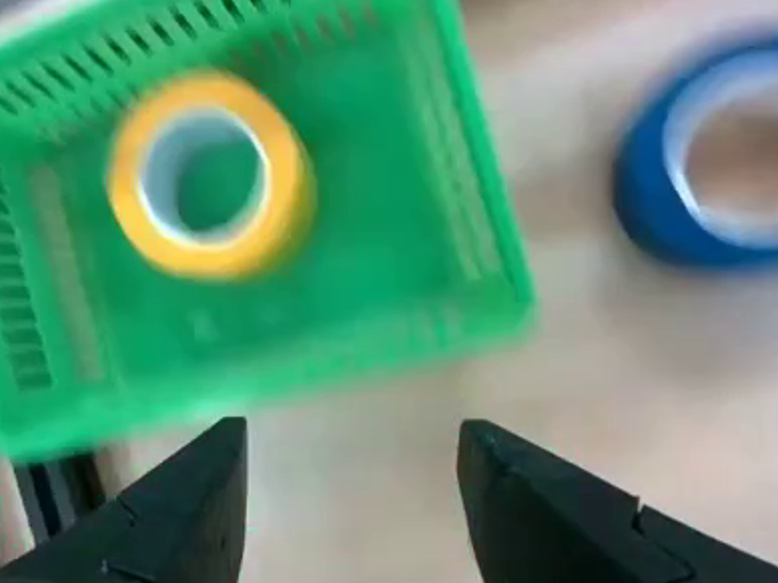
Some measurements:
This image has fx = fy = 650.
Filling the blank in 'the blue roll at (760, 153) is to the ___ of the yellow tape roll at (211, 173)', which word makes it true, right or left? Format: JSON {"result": "right"}
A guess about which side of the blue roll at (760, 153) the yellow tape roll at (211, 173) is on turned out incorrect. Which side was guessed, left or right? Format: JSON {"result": "right"}
